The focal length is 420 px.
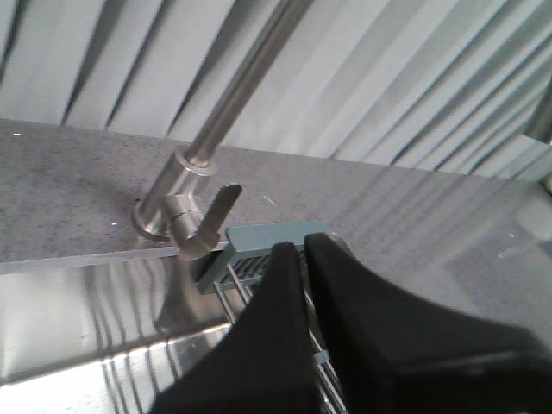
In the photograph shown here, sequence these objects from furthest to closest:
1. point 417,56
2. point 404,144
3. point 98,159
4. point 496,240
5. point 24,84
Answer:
1. point 496,240
2. point 404,144
3. point 417,56
4. point 98,159
5. point 24,84

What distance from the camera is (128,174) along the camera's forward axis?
0.46 m

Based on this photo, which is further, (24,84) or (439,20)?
(439,20)

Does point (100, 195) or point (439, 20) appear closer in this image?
point (100, 195)

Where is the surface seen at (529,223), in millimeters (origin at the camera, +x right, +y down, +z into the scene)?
(791, 110, 1298)

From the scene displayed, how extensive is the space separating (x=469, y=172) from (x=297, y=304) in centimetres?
119.6

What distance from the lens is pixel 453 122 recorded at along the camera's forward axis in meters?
0.89

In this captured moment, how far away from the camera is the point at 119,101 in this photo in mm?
469

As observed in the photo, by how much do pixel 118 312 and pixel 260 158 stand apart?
0.30 m

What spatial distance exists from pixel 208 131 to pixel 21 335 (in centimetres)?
25.0

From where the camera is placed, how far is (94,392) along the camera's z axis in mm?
461

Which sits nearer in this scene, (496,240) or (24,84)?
(24,84)

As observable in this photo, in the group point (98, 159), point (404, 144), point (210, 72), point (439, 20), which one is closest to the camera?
point (98, 159)

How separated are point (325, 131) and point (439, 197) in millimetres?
462

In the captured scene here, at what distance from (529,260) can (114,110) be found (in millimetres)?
1028

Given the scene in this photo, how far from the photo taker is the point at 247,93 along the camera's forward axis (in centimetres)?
34.4

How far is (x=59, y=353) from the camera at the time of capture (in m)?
0.44

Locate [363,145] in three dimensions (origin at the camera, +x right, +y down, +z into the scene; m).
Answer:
(0.177, -0.078, 0.784)

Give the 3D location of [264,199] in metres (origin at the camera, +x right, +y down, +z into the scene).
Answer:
(-0.004, 0.016, 0.579)

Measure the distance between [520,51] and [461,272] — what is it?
0.43 metres

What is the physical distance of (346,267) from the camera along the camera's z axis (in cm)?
9.0

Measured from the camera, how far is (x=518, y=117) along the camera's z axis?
1.02 metres

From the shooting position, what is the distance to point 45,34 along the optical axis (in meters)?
0.38
